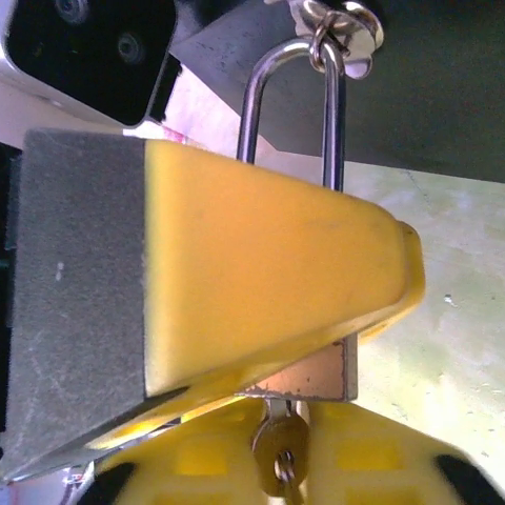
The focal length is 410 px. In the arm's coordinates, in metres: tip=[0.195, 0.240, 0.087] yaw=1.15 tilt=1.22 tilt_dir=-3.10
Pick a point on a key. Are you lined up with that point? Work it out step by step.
Key: at (282, 455)
Spot straight below the gripper: (285, 413)
Offset right in the picture ~ 0.008 m
Offset up in the picture ~ -0.010 m
Picture right, in the arm's axes = (cos(yaw), sin(yaw)) = (cos(1.15), sin(1.15)) = (0.408, 0.913)
Picture up, in the arm's axes = (-sin(yaw), cos(yaw)) = (-0.913, 0.408)
Move = offset right * picture right + offset up * picture up = 0.008 * (0.408, 0.913) + (-0.010) * (-0.913, 0.408) = (0.012, 0.003) m
Goal = tip + move = (0.195, 0.240) + (0.012, 0.003) = (0.207, 0.243) m
Length of the move = sqrt(0.012**2 + 0.003**2) = 0.012 m
Lined up (within 0.02 m)? 0.012 < 0.02, so yes
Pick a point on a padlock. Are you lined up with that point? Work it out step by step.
Padlock: at (308, 377)
Spot straight below the gripper: (285, 413)
Offset right in the picture ~ 0.026 m
Offset up in the picture ~ 0.000 m
Picture right, in the arm's axes = (cos(yaw), sin(yaw)) = (cos(1.15), sin(1.15)) = (0.408, 0.913)
Picture up, in the arm's axes = (-sin(yaw), cos(yaw)) = (-0.913, 0.408)
Move = offset right * picture right + offset up * picture up = 0.026 * (0.408, 0.913) + 0.000 * (-0.913, 0.408) = (0.011, 0.024) m
Goal = tip + move = (0.195, 0.240) + (0.011, 0.024) = (0.206, 0.264) m
Length of the move = sqrt(0.011**2 + 0.024**2) = 0.026 m
Lined up (within 0.02 m)? 0.026 >= 0.02, so no
